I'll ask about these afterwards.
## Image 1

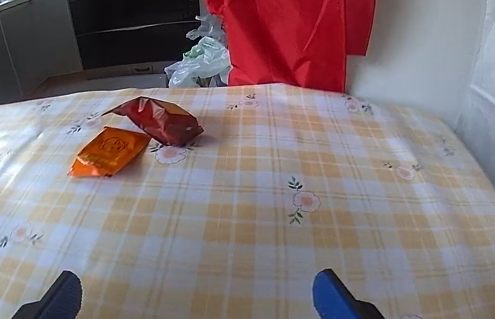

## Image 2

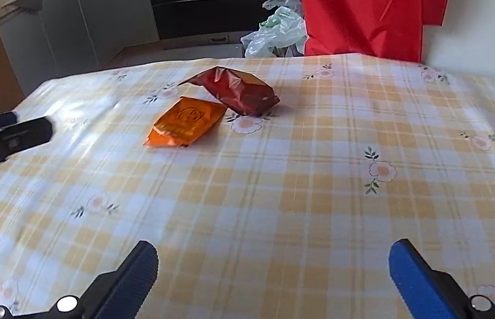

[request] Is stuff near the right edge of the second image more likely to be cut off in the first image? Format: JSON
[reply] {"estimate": "no"}
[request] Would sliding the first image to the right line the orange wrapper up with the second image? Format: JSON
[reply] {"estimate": "yes"}
